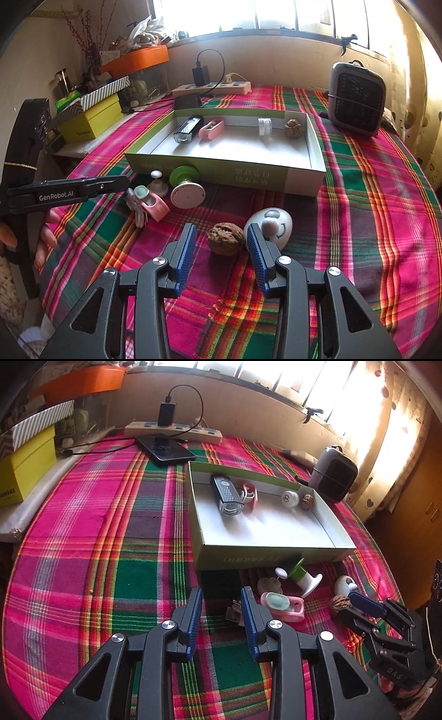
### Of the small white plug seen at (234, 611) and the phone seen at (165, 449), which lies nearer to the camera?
the small white plug

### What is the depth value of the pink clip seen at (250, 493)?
227 mm

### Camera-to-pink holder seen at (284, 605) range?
127 mm

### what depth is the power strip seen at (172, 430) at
326 mm

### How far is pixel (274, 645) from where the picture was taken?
67 mm

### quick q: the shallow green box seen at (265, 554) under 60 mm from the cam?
no

